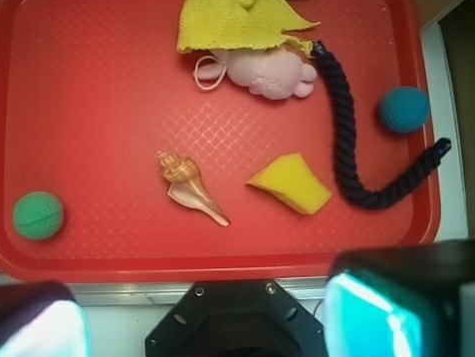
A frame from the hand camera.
In reality, the green ball seen at x=40, y=216 is 3.8cm wide.
The depth of the green ball seen at x=40, y=216 is 26.0cm.
Looking through the camera, the shell seen at x=191, y=186 is about 27.3cm away.
